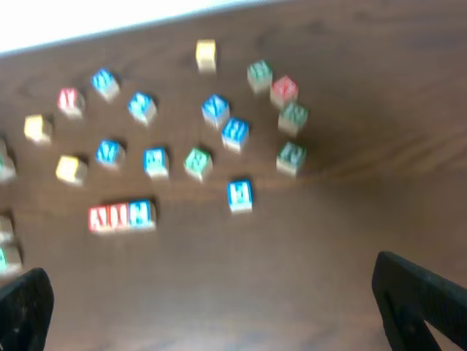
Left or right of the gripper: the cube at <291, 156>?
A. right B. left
A. right
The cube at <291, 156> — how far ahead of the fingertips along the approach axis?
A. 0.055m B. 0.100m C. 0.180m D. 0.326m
D. 0.326m
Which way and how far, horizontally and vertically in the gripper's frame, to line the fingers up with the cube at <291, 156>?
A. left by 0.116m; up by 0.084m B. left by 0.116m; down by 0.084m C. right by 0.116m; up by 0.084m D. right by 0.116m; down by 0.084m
D. right by 0.116m; down by 0.084m
